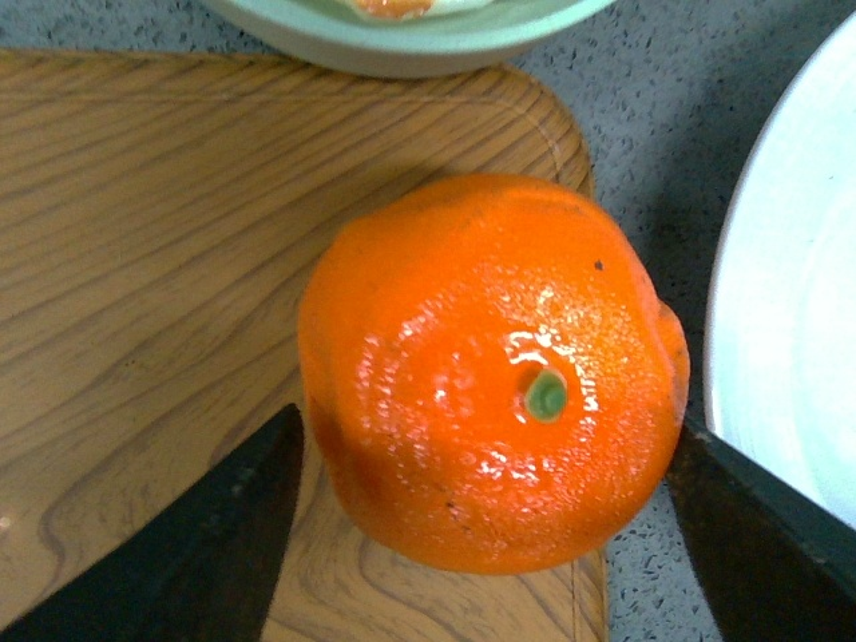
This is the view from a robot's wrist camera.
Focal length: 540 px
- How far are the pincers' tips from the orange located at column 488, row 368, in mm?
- 26 millimetres.
